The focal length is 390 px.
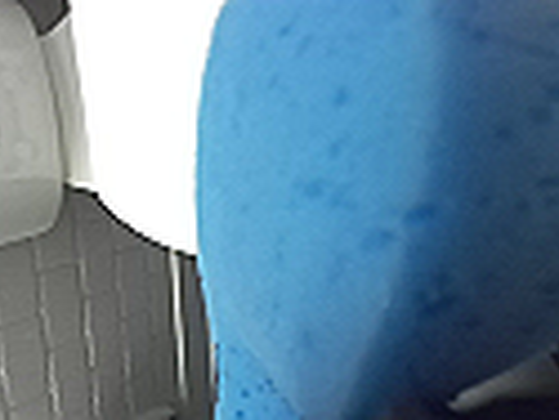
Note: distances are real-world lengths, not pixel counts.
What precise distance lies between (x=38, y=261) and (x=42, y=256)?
0.43 inches

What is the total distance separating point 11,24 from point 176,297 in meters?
0.685

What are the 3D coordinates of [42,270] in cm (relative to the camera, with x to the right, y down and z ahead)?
(-45.5, 11.6, 75.3)

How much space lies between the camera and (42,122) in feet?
1.816

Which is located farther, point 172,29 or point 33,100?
point 33,100

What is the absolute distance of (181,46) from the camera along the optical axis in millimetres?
331

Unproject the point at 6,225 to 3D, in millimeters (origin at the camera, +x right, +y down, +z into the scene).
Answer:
(-385, 22, 553)

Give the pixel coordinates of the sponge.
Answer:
[413, 203]

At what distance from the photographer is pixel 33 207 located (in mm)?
569

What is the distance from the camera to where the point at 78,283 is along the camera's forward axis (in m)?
0.810

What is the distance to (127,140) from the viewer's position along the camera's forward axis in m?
0.428

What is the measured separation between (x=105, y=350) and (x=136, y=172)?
2.006ft

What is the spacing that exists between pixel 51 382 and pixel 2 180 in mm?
469

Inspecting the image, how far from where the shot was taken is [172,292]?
1.008m

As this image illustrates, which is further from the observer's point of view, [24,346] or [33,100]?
[24,346]

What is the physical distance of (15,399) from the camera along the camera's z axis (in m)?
0.733

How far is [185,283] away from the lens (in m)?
1.030

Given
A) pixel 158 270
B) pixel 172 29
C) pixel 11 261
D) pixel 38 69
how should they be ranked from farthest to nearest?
pixel 158 270 > pixel 11 261 > pixel 38 69 > pixel 172 29
